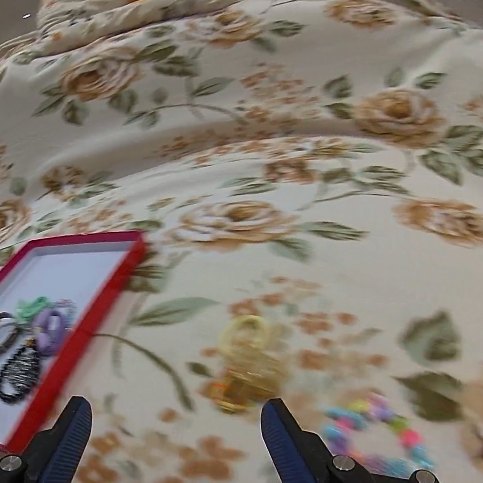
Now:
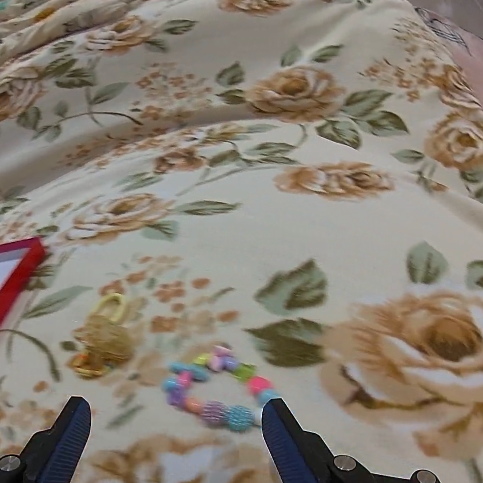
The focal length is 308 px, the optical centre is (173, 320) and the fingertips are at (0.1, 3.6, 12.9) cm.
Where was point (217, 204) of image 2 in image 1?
[343, 228]
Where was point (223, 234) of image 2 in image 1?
[358, 265]
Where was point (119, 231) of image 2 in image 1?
[241, 240]
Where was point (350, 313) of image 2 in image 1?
[479, 371]
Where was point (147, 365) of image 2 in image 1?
[300, 406]
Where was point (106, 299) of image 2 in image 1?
[242, 320]
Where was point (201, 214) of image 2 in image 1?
[329, 237]
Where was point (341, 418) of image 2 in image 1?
[471, 473]
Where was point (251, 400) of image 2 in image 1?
[405, 453]
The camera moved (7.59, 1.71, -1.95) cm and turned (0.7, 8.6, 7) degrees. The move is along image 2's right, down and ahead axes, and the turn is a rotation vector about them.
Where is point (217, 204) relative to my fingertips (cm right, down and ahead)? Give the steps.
In image 1: (343, 228)
Lens distortion: too large to triangulate
Depth ≈ 32.9 cm
Right of the camera ≈ 5.0 cm
Down from the camera ≈ -13.2 cm
From the fingertips = (right, down, depth) - fingertips = (5.0, -13.2, 32.9) - (0.1, 3.6, 12.9) = (4.9, -16.8, 20.0) cm
Would closing now pinch that exact spot? no
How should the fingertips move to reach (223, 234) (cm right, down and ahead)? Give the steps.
In image 1: (358, 265)
Lens distortion: too large to triangulate
Depth ≈ 28.5 cm
Right of the camera ≈ 4.8 cm
Down from the camera ≈ -8.3 cm
From the fingertips = (right, down, depth) - fingertips = (4.8, -8.3, 28.5) - (0.1, 3.6, 12.9) = (4.7, -11.9, 15.6) cm
Would closing now pinch that exact spot? no
